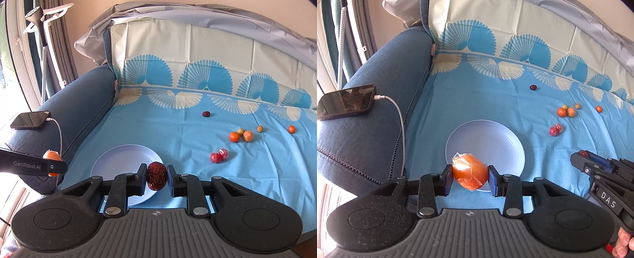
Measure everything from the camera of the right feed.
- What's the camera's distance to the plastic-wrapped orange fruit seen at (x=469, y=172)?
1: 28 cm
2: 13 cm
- 2: 13 cm
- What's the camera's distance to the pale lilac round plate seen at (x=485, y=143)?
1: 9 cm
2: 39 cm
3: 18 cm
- 2: 39 cm
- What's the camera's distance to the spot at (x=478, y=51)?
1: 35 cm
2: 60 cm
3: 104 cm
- 2: 60 cm
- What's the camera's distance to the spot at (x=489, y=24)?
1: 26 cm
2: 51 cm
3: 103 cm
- 2: 51 cm
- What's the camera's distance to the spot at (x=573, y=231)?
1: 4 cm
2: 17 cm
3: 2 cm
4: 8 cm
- 1: 4 cm
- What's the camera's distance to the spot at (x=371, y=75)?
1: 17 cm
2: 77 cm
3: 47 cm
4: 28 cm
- 4: 28 cm
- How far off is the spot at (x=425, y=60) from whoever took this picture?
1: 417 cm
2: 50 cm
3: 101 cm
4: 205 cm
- 2: 50 cm
